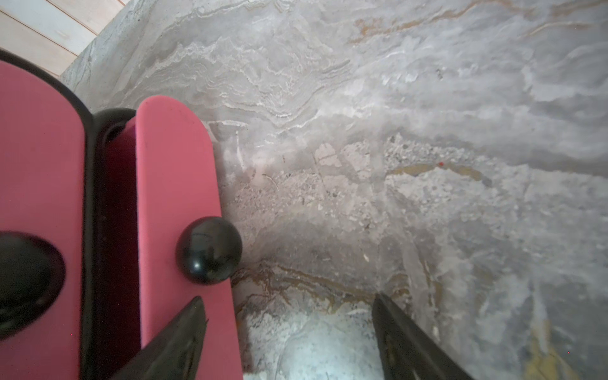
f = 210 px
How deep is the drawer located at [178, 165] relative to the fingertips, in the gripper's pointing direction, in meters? Something like 0.047 meters.
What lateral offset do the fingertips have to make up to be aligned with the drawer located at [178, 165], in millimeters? That's 64 millimeters left.
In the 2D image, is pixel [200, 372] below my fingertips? Yes.
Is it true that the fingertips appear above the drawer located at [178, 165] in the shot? No.
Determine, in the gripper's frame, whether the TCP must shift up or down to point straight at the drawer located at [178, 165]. It's up in the gripper's frame.
